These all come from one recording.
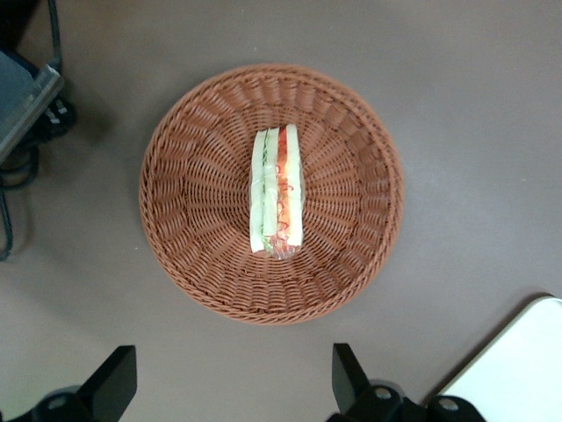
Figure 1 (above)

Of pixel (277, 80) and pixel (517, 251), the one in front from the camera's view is pixel (277, 80).
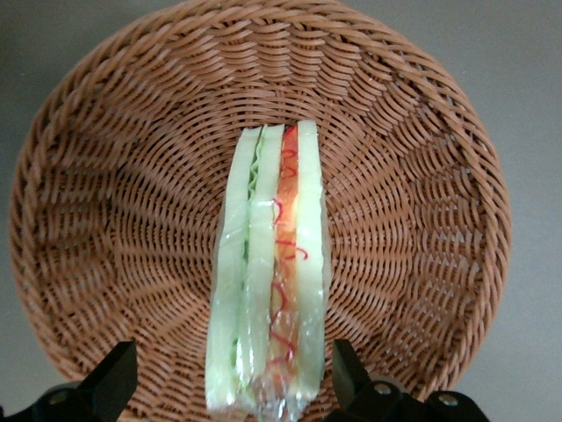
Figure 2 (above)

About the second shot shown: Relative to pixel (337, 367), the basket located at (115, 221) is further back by 3.9 inches.
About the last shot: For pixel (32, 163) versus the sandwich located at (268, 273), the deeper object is pixel (32, 163).
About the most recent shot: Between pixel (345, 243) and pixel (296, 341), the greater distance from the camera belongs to pixel (345, 243).
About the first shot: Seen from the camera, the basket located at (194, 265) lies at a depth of 16.6 inches.
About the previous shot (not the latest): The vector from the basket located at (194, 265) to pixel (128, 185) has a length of 5.2 inches.
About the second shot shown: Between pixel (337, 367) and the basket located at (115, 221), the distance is 7.1 inches.
